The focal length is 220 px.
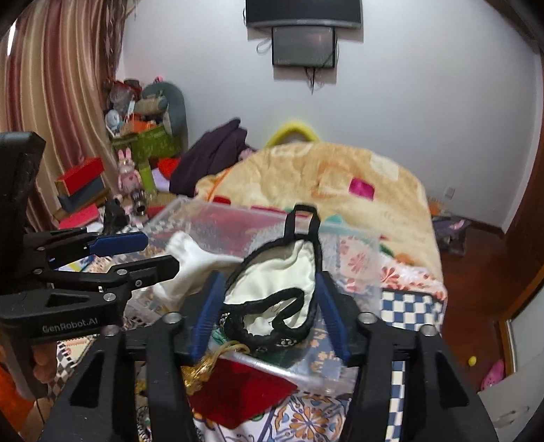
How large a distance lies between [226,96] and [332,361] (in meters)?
1.666

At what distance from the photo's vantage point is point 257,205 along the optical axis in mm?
643

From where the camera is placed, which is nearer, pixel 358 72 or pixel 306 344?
pixel 306 344

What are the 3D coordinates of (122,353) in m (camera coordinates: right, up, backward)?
(-0.053, -0.047, -0.052)

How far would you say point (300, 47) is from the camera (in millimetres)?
1005

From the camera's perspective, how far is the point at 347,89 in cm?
115.6

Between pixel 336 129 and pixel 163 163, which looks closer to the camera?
pixel 163 163

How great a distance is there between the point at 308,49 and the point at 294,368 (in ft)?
4.787

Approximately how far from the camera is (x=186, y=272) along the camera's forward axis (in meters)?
0.171

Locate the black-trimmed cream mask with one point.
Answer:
(278, 290)

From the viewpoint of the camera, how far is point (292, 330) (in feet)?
0.489

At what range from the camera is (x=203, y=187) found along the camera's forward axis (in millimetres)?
701

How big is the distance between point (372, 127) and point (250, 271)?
1.425 m

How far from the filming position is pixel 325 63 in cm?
103.3

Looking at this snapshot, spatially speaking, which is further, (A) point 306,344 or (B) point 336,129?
(B) point 336,129

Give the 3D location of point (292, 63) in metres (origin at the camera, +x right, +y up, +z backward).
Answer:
(0.132, 0.978, -1.085)

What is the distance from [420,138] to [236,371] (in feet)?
5.347

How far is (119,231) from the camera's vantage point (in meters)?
0.629
